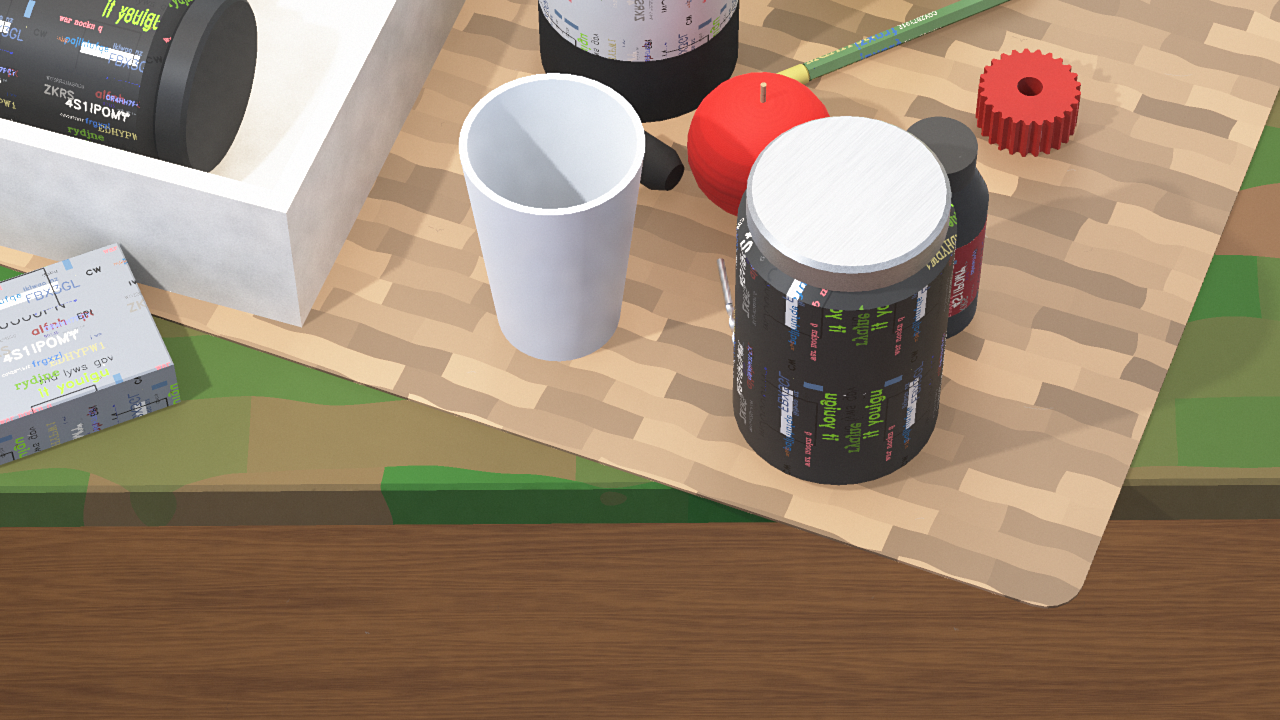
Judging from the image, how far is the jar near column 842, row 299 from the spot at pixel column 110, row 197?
0.32 m

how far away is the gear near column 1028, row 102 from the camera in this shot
1.50 m

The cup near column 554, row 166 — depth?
1.43 m

